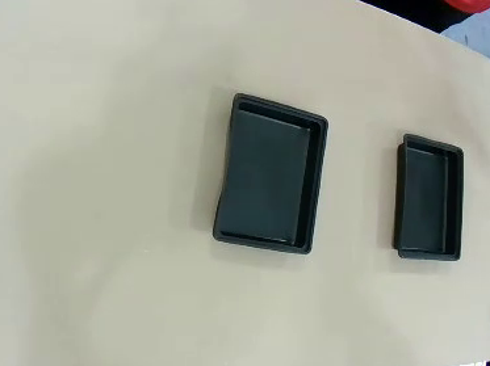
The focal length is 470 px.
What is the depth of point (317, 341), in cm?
66.1
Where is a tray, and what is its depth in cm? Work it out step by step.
Pixel: (275, 139)
Edges: (260, 246), (283, 105)
Apparent size = sqrt((283 - 260)^2 + (246 - 105)^2) = 143 px
Actual size ≈ 18.9 cm
Depth = focal length * actual size / apparent size = 470 * 18.9 / 143 = 62.1 cm
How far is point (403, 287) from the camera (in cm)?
71.4
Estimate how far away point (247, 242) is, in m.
0.588
